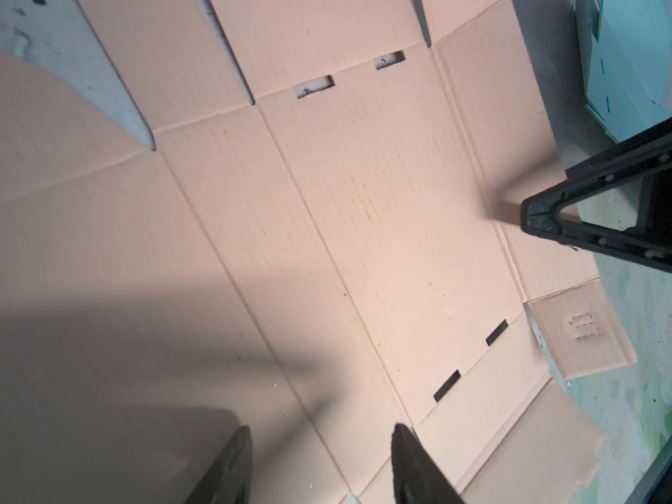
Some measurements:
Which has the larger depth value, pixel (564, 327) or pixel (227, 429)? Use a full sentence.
Depth comparison of pixel (564, 327) and pixel (227, 429): the farther is pixel (564, 327).
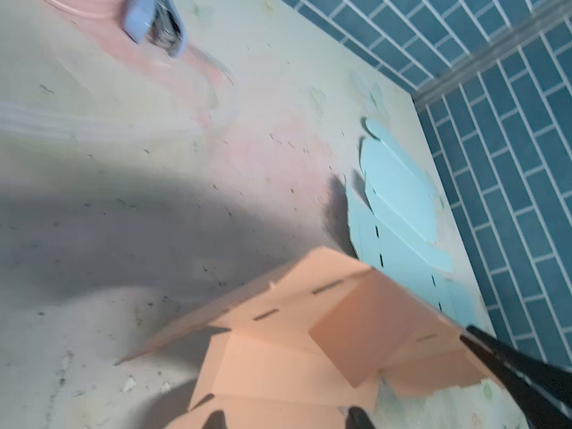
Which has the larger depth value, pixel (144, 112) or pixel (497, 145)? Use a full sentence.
Depth comparison of pixel (144, 112) and pixel (497, 145): the farther is pixel (497, 145).
